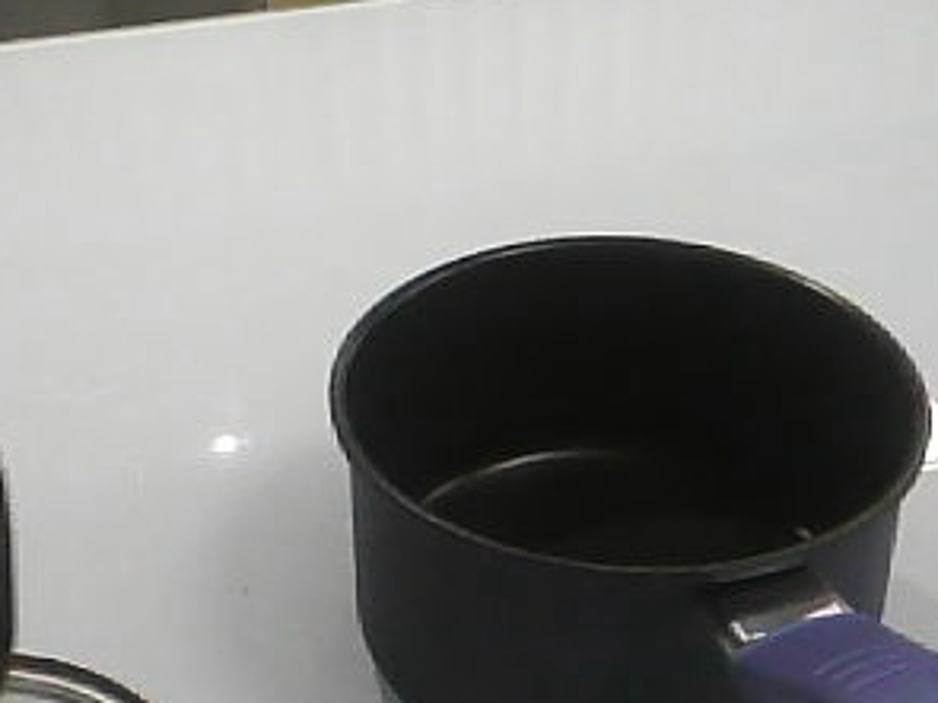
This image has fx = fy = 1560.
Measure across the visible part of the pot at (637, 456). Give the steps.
Actual size ≈ 14.2 cm
Edges: (386, 682), (889, 568)
Apparent size = √((889 − 386)² + (682 − 568)²) = 516 px
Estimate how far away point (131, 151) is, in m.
0.787
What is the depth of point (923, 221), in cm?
72.2
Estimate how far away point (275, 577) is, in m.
0.503
